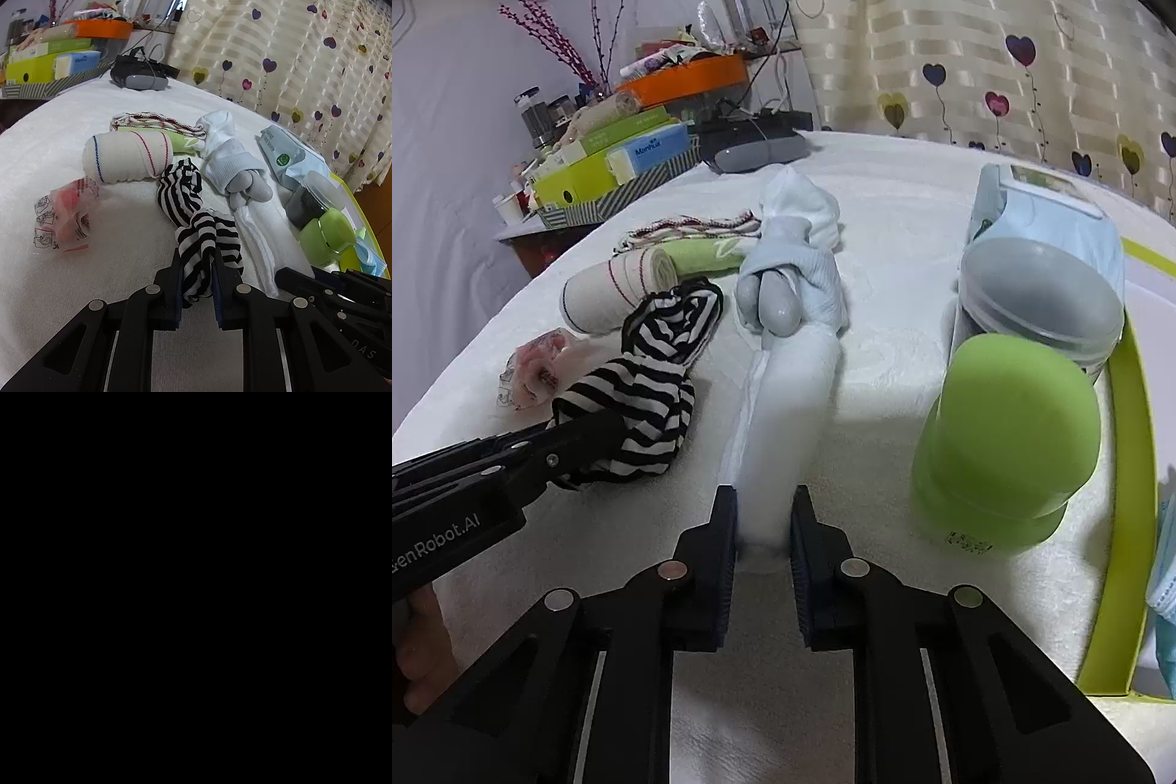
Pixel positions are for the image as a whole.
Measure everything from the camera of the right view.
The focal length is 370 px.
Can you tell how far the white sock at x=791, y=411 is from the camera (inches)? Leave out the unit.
5.3
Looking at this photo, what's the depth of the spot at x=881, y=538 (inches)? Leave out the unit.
4.7
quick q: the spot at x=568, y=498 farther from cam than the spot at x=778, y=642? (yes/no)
yes
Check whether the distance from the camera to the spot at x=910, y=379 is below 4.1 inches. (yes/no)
no
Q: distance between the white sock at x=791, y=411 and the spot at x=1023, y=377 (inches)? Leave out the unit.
3.2
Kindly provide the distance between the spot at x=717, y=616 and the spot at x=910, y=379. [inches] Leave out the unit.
5.3
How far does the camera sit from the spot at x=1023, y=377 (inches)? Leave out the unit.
3.3
